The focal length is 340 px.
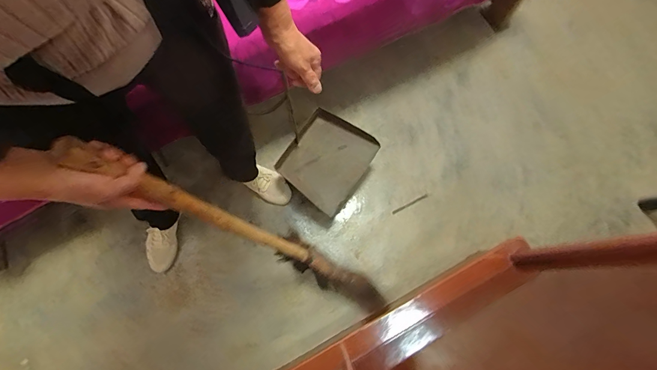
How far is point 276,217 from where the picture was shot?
3.923 feet

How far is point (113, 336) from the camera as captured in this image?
1.081 metres

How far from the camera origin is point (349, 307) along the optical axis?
1.064 metres

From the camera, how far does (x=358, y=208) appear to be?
120.4 cm

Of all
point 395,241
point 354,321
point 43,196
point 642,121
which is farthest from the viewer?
point 642,121

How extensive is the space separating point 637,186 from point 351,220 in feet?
3.437

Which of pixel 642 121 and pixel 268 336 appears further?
pixel 642 121

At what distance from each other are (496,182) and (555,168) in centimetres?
24.3

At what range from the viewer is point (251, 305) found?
1111 mm

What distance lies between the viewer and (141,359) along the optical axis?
1065mm

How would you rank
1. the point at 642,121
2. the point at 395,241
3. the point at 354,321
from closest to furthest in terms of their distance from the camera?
1. the point at 354,321
2. the point at 395,241
3. the point at 642,121

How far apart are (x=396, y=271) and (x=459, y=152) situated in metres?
0.510

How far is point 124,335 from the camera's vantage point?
108.1 centimetres

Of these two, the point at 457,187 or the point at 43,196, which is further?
the point at 457,187

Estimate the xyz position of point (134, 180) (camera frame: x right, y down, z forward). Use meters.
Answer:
(-0.239, -0.006, 0.415)

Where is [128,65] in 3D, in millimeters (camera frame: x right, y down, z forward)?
(-224, -133, 377)

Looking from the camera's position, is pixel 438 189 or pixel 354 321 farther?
pixel 438 189

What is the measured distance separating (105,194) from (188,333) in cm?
85.6

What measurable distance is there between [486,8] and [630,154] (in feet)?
2.614

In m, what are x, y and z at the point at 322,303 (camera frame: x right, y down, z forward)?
(-0.019, 0.383, 1.094)

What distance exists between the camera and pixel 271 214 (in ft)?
3.945

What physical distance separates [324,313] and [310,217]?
0.320 meters

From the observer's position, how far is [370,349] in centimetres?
97.7
